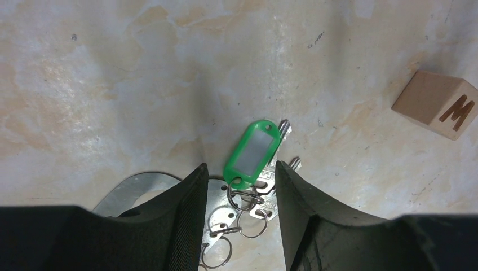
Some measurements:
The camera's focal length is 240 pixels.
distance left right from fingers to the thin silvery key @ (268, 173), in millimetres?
17 to the right
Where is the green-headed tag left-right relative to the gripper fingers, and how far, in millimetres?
9 to the right
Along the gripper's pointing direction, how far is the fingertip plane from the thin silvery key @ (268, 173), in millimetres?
5
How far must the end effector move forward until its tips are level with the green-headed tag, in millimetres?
12
